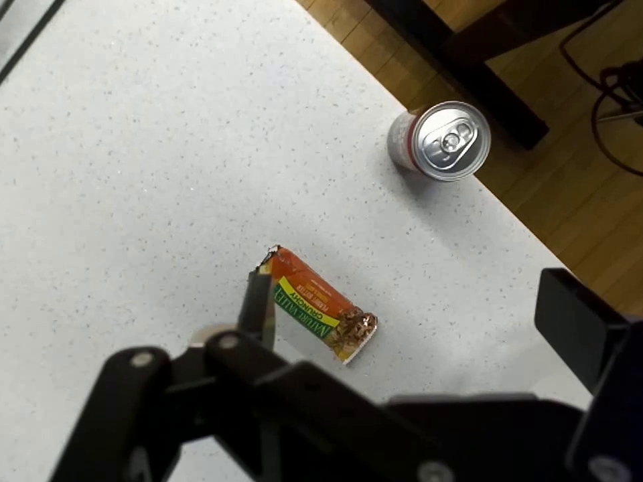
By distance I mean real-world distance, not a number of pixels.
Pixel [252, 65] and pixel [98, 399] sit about 38 centimeters from each other.
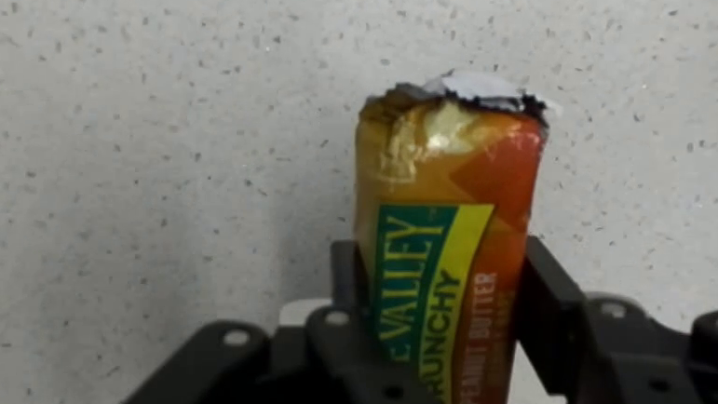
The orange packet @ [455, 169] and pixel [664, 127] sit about 15 centimeters from each other.
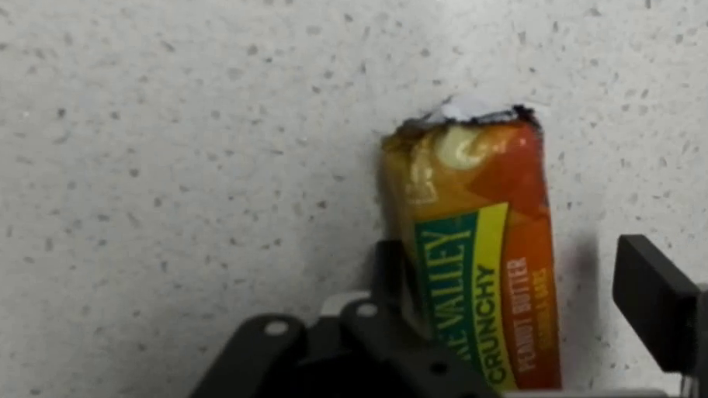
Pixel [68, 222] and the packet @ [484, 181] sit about 11 centimeters from each other.
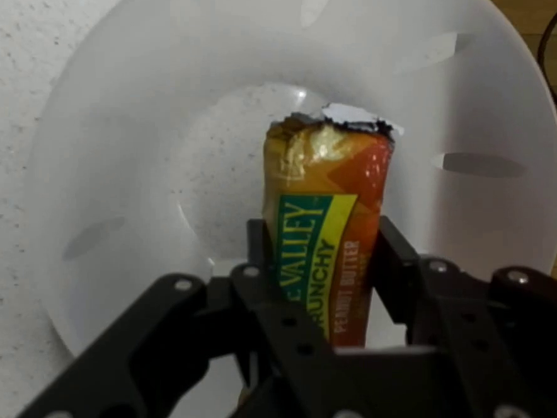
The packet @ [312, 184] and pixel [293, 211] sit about 1 centimeter from each other.
